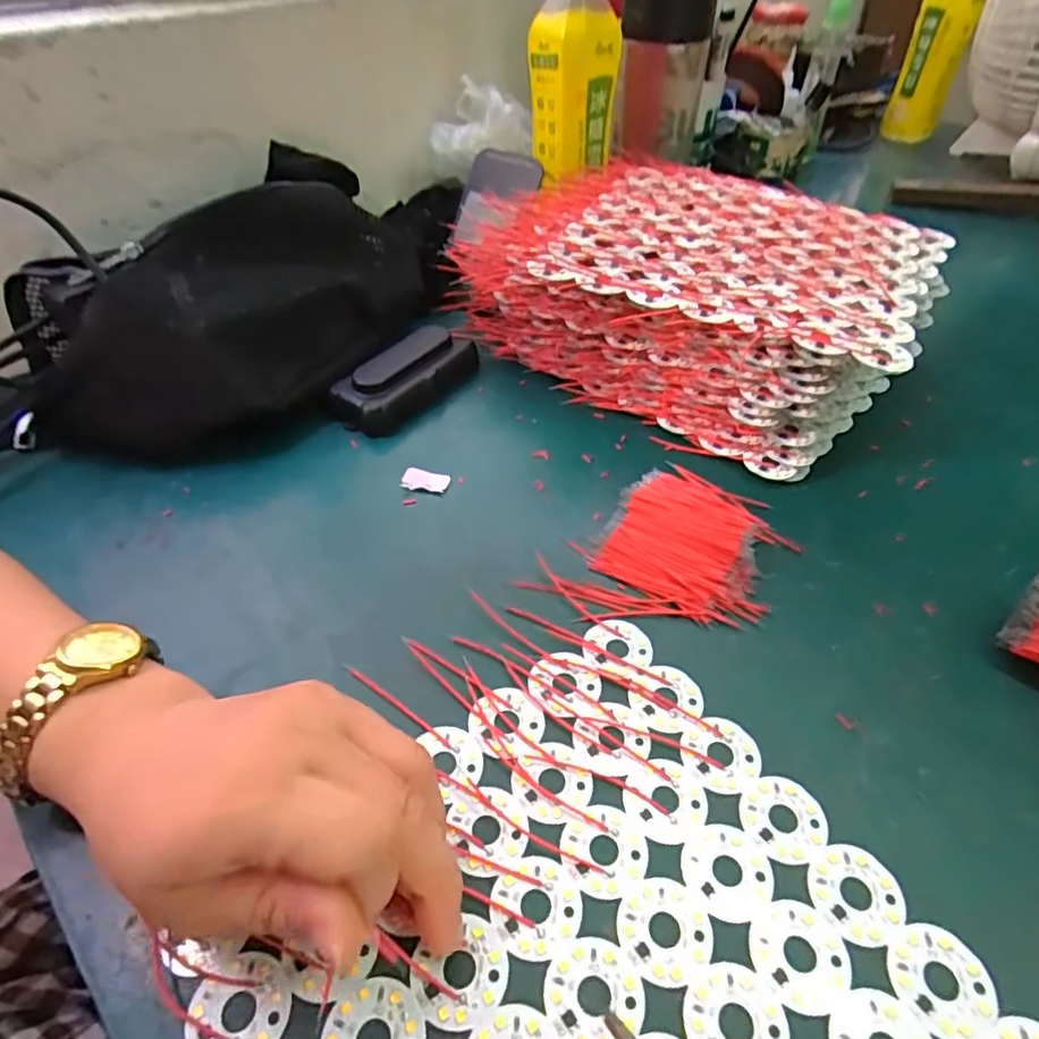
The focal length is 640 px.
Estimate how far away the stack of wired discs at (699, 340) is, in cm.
46.0
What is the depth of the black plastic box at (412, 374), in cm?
42.8
